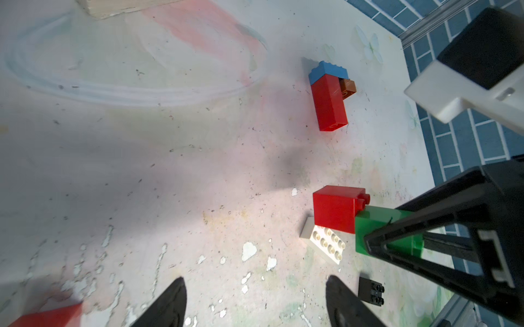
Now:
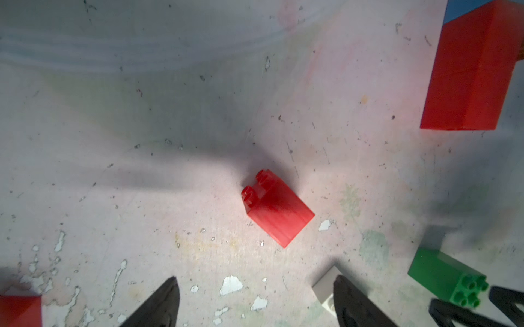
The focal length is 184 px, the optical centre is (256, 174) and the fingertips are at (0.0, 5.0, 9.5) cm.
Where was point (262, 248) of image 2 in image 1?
[263, 214]
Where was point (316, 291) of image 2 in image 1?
[303, 238]
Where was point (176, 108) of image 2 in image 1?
[194, 126]
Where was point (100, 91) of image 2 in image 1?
[145, 117]
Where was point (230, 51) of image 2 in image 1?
[220, 95]
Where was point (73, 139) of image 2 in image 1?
[124, 148]
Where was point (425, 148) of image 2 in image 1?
[326, 140]
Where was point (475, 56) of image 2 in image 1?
[328, 96]
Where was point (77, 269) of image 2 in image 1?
[122, 262]
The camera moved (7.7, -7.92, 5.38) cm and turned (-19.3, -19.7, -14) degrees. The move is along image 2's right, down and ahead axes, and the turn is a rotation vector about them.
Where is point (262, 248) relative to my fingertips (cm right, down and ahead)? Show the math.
In image 1: (263, 214)
Lens distortion: small
With the camera's turn undone = (263, 214) rotated by (19.3, 19.7, 14) degrees = (326, 161)
Disparity in y = 161 - 248 = -87 px
Pixels from centre = 161 - 174 = -13 px
Depth = (focal length · move down - pixels from centre · move ahead) / disparity = (184 · (-7.92) - (-13) · 5.38) / (-87) = (-1457.28 - (-69.94)) / (-87) = -1387.34 / (-87) = 15.9 cm
Right of the camera ≈ 0.5 cm
Down from the camera ≈ 6.0 cm
From the fingertips = (right, down, depth) - fingertips = (0.5, 6.0, 15.9) - (0.0, 5.0, 9.5) = (0.5, 1.0, 6.4) cm
If I closed now, would that point be between the fingertips? no
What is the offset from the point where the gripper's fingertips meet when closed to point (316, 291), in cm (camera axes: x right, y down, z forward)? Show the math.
In image 1: (303, 238)
Lens distortion: small
With the camera's turn undone = (303, 238) rotated by (19.3, 19.7, 14) degrees = (362, 196)
Disparity in y = 196 - 291 = -95 px
Pixels from centre = 196 - 174 = 22 px
Depth = (focal length · move down - pixels from centre · move ahead) / disparity = (184 · (-7.92) - 22 · 5.38) / (-95) = (-1457.28 - 118.36) / (-95) = -1575.64 / (-95) = 16.6 cm
Right of the camera ≈ 5.5 cm
Down from the camera ≈ 9.9 cm
From the fingertips = (right, down, depth) - fingertips = (5.5, 9.9, 16.6) - (0.0, 5.0, 9.5) = (5.5, 4.9, 7.1) cm
If I closed now, would that point be between the fingertips? no
